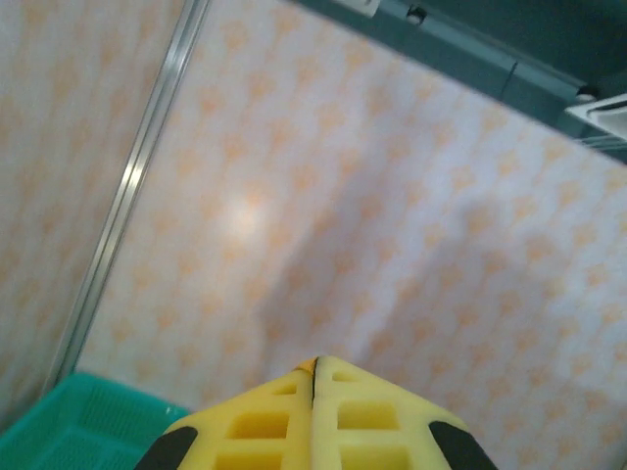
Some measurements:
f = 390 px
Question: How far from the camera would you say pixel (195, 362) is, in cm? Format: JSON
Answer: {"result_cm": 80.3}

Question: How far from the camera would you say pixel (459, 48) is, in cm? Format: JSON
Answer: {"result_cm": 221.7}

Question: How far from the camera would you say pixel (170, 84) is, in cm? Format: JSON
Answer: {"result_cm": 68.5}

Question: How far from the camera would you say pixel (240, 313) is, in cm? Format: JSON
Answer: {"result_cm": 78.8}

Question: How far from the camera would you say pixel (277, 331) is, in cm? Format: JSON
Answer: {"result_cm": 79.7}

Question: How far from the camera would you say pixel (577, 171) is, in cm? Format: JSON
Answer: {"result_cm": 75.3}

